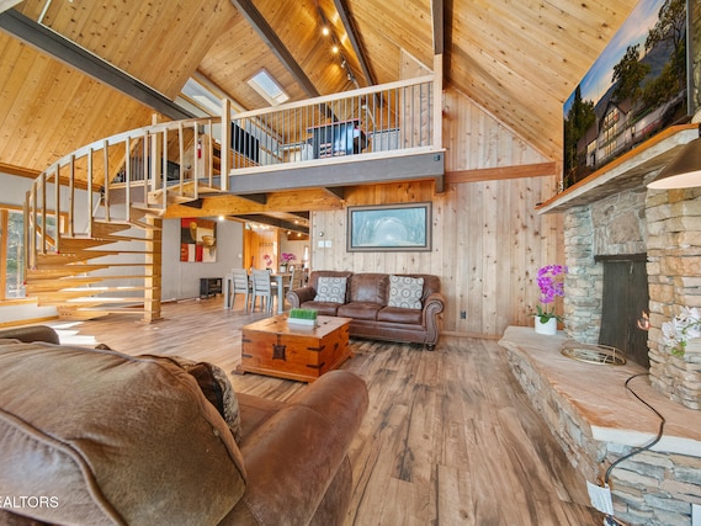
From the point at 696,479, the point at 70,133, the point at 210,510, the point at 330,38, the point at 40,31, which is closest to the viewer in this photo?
the point at 210,510

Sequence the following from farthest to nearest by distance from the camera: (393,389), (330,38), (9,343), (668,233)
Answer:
(330,38) → (393,389) → (668,233) → (9,343)

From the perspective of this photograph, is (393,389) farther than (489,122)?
No

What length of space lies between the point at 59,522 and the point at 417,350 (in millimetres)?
3468

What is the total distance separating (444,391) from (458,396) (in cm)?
12

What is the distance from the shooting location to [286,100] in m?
6.81

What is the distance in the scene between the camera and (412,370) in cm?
289

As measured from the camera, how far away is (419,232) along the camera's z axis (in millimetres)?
4490

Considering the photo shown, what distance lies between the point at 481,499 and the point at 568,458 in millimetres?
628

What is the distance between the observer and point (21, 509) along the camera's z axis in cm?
37

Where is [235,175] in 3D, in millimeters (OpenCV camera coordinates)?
(-1549, -1176, 3924)

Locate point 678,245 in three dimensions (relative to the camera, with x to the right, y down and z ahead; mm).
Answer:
(1551, -82, 1458)

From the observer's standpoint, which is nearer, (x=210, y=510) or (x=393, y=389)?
(x=210, y=510)

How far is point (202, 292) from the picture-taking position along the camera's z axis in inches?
305

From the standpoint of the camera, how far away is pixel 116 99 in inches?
170

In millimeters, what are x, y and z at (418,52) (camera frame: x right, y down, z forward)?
(947, -2982, 4222)

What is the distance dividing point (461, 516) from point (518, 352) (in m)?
1.43

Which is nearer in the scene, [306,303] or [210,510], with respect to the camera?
[210,510]

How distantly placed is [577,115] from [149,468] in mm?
3192

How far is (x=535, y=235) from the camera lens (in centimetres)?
405

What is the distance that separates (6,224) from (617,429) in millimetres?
7128

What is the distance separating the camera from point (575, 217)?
2680mm

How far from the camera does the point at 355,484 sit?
1.42m
